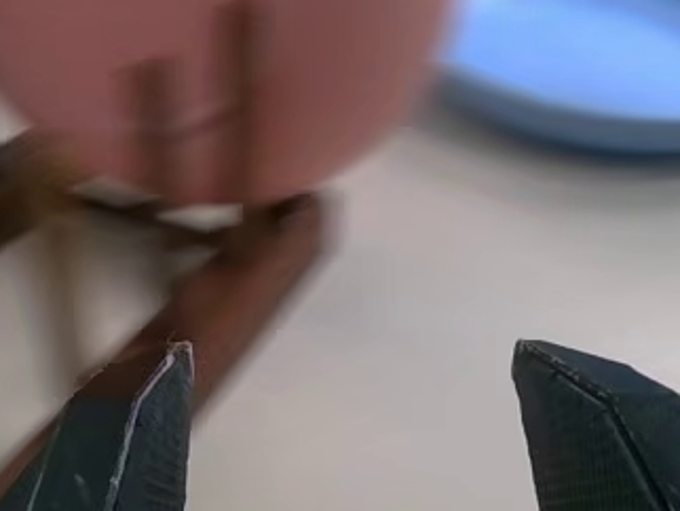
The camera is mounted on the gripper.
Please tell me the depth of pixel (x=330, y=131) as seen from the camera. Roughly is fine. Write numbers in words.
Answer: Nine inches
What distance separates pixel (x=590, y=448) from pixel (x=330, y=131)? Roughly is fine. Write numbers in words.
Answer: Six inches
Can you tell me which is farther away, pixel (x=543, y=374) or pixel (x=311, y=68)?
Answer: Pixel (x=311, y=68)
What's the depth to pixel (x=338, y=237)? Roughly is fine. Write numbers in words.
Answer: Twelve inches
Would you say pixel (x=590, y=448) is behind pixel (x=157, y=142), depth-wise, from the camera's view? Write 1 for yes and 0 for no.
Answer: 0
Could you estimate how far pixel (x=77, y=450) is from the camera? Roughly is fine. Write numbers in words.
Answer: Three inches
